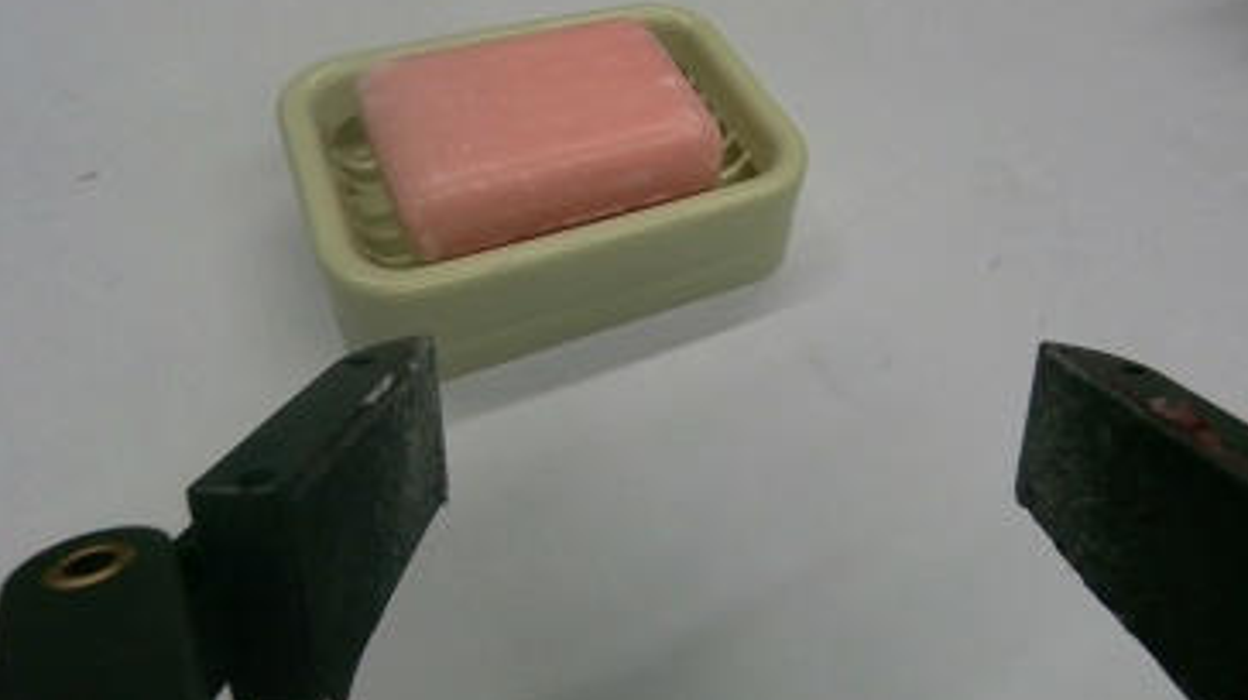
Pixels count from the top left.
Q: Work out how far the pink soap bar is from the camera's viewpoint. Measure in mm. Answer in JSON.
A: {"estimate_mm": 166}
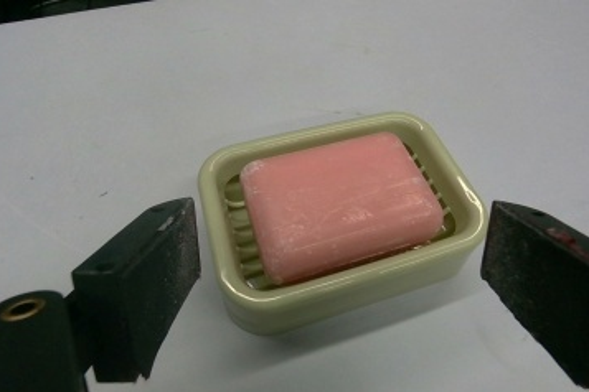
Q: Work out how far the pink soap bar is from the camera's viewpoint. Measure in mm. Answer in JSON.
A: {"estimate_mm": 145}
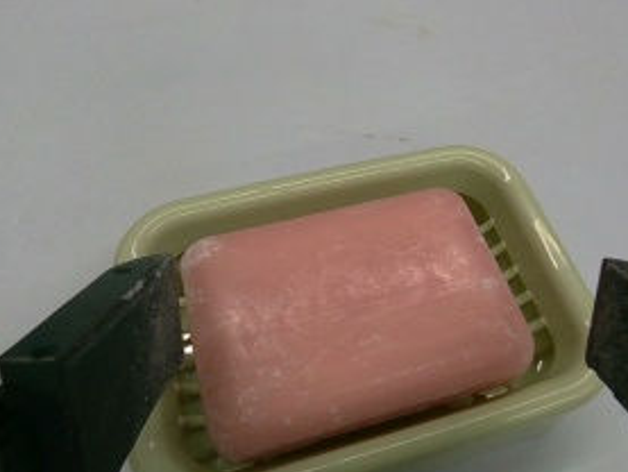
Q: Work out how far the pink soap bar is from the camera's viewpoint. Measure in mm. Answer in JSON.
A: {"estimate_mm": 112}
